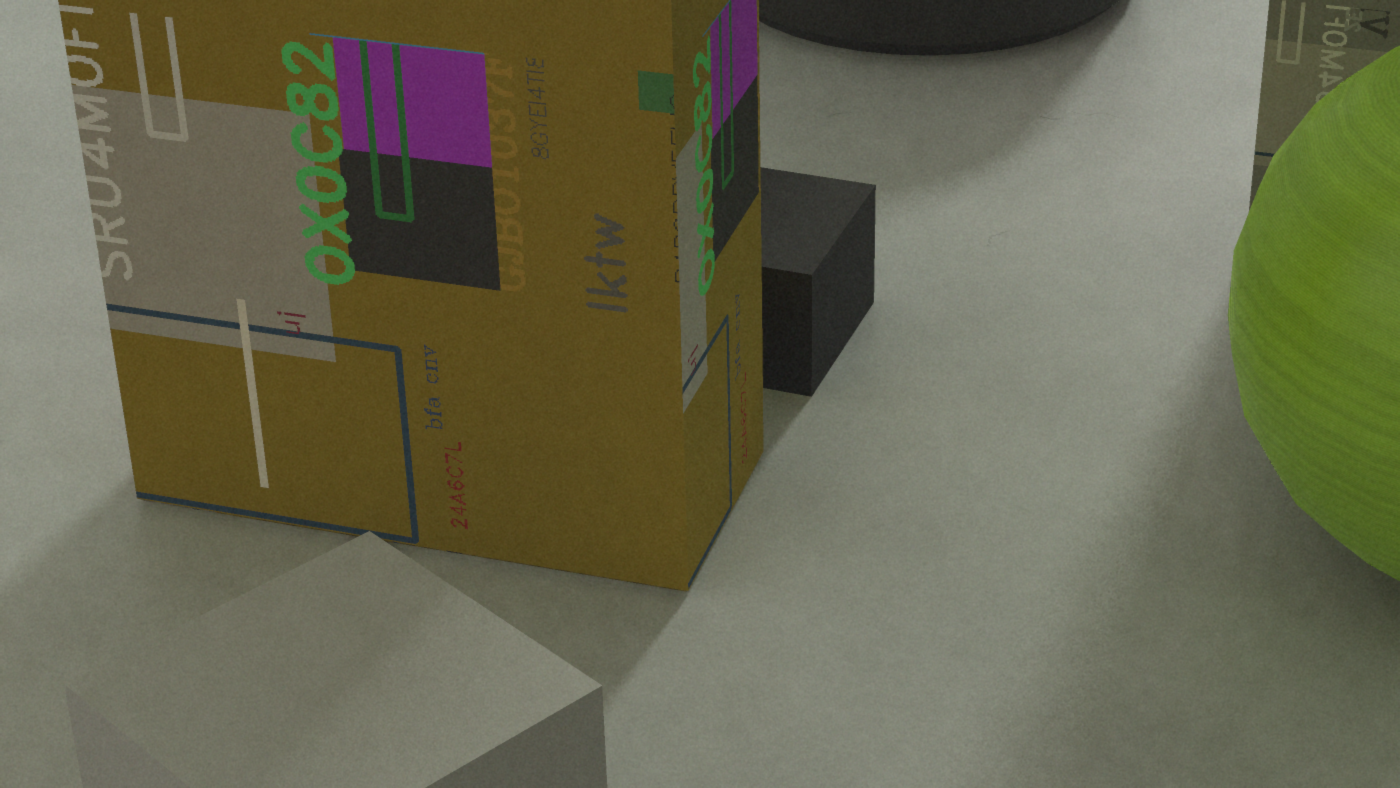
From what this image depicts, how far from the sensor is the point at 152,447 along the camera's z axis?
39.6cm

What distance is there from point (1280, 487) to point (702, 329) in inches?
3.75

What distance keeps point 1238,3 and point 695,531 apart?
23.1 centimetres

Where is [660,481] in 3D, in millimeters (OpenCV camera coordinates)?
(-5, 12, 370)

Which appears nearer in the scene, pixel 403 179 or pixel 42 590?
pixel 403 179

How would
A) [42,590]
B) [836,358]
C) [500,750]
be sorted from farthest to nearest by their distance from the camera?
[836,358], [42,590], [500,750]

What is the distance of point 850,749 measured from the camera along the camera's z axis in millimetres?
349

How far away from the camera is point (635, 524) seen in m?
0.375

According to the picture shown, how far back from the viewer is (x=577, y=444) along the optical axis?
0.371 m

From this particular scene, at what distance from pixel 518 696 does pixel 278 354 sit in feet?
0.340

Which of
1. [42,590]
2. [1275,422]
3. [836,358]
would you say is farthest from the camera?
[836,358]

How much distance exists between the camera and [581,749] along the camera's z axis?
0.967 ft

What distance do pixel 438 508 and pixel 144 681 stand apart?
0.094 m

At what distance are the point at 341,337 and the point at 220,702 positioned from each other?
0.092 metres

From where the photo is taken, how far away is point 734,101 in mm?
366

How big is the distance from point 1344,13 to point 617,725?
15.7cm

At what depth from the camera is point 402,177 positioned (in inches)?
14.07

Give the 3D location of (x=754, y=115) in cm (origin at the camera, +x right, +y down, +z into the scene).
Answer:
(0.8, -3.9, 37.7)

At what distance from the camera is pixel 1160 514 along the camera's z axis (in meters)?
0.394

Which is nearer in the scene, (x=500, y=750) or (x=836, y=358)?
(x=500, y=750)

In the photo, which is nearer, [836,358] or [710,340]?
[710,340]

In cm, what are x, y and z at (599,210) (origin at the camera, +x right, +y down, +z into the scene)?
(-1.3, -2.4, 35.1)

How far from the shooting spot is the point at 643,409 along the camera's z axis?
36.5 centimetres
